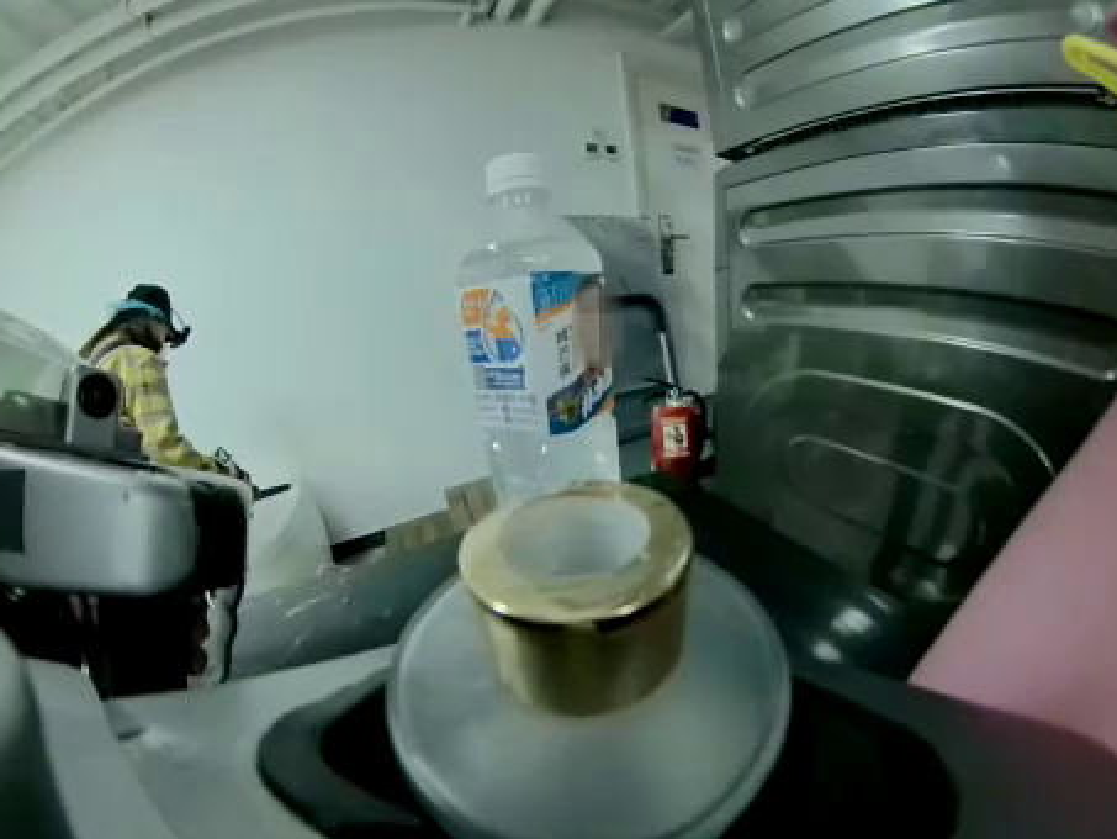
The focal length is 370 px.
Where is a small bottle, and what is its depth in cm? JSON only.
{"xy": [538, 363], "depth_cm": 16.2}
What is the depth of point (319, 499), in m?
1.547
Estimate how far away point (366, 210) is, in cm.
126.2
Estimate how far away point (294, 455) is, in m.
1.430
